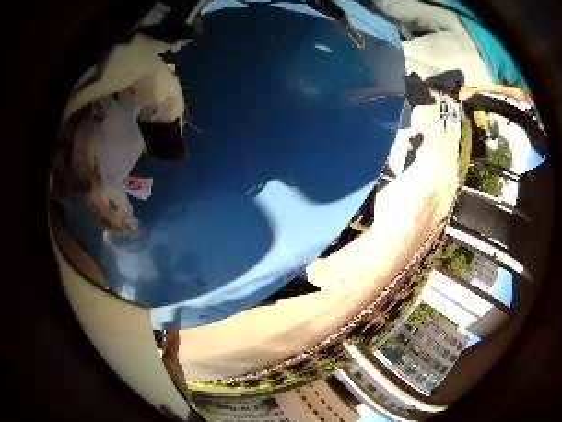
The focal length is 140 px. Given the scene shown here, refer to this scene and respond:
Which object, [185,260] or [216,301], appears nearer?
[185,260]

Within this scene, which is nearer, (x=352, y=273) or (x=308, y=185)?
(x=308, y=185)

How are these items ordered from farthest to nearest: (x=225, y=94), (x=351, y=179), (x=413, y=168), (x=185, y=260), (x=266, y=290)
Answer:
(x=413, y=168) → (x=266, y=290) → (x=351, y=179) → (x=185, y=260) → (x=225, y=94)

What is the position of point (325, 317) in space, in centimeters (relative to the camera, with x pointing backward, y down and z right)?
(-206.9, 194.4, 72.2)

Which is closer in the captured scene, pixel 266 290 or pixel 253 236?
pixel 253 236

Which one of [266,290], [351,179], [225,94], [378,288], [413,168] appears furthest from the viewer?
[378,288]

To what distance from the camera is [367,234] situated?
1.57 metres

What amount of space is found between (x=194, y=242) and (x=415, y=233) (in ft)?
13.19

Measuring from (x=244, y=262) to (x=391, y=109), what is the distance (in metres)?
0.26

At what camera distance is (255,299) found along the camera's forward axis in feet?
0.52

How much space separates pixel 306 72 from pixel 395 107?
15.1 centimetres

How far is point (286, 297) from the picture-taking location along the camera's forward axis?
31.1 cm

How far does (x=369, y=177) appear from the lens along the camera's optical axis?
14.8 cm

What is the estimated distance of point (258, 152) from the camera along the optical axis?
9.8 cm

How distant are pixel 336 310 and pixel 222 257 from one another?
2861mm

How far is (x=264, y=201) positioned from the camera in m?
0.12

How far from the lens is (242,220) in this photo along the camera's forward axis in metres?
0.12

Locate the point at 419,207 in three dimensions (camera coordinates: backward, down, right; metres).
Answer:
(-2.039, 0.003, 2.858)

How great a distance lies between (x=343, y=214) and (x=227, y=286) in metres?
0.15

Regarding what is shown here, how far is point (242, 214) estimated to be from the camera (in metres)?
0.11

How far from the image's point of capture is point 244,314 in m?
1.33

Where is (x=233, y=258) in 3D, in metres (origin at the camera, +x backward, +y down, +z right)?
(-0.126, 0.045, -0.045)
